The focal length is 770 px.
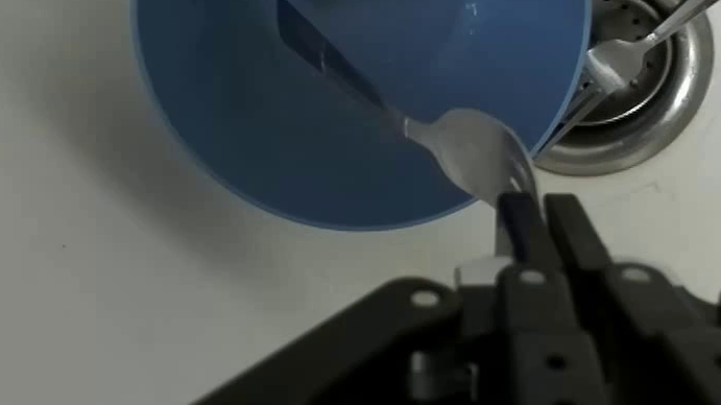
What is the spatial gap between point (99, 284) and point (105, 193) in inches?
1.59

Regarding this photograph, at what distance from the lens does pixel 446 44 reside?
1.148ft

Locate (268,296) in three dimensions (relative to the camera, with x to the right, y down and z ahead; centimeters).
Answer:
(-4.5, 4.6, 38.2)

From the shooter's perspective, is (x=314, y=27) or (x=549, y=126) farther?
(x=314, y=27)

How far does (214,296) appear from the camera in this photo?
1.176 ft

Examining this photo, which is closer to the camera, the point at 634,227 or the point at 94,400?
the point at 94,400

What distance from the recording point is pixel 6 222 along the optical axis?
28.0cm

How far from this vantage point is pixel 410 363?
4.47 inches

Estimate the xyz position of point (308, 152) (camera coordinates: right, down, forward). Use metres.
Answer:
(-0.023, -0.023, 0.347)

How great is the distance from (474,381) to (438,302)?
0.052ft

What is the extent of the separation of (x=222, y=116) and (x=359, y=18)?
0.078 meters

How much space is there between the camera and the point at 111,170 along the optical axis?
32.8cm

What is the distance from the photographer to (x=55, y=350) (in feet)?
0.897

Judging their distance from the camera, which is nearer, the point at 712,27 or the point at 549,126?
the point at 549,126

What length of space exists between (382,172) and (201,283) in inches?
3.77

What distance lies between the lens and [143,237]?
1.089 feet

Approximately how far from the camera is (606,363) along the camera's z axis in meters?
0.124
